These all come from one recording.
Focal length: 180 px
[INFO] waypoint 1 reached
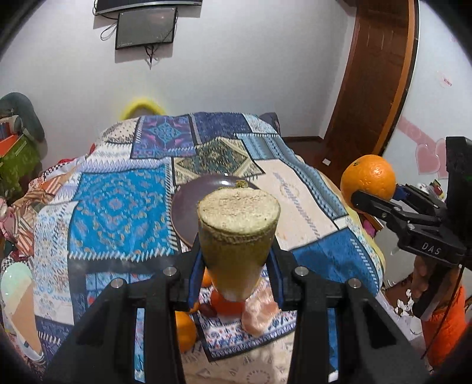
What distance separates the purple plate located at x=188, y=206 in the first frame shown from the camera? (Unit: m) 0.346 metres
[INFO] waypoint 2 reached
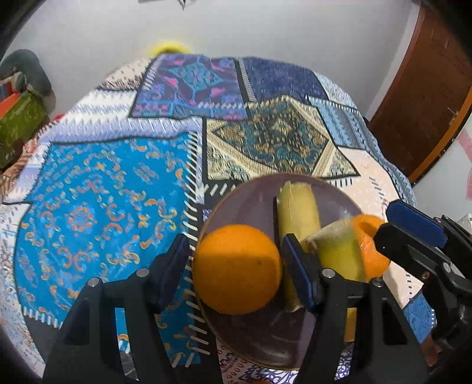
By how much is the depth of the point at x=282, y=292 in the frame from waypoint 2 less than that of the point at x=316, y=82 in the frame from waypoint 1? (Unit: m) 1.453 metres
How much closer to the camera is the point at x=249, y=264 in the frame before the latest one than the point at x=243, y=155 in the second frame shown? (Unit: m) 0.146 metres
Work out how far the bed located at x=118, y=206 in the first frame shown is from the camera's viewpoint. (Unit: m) 0.311 metres
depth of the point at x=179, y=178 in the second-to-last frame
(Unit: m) 0.425 metres
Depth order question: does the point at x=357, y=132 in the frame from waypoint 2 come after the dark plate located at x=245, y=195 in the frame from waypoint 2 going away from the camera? yes
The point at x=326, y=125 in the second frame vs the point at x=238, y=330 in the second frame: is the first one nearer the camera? no
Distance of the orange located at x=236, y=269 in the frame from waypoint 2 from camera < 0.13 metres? yes
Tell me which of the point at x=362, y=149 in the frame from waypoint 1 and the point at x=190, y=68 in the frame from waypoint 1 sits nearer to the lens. the point at x=190, y=68 in the frame from waypoint 1
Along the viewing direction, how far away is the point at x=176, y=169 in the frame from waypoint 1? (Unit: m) 0.447 metres
